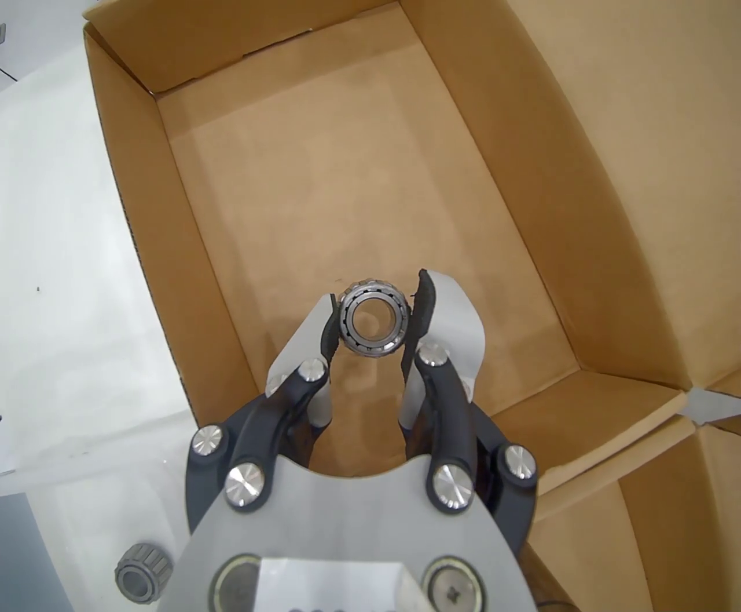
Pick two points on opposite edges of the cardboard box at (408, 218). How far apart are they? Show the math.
Real size ≈ 21.2 cm
Edges: (156, 305), (595, 154)
Apparent size = √((595 - 156)² + (305 - 154)²) = 464 px
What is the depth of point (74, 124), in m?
0.20
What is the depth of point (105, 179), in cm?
19.7
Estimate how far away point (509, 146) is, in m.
0.16
